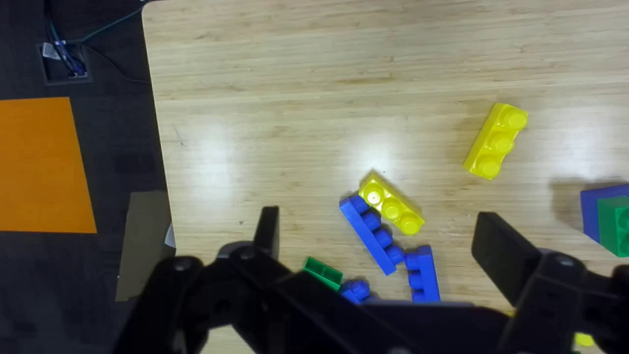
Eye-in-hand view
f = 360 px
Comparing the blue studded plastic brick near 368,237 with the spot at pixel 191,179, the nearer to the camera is the blue studded plastic brick near 368,237.
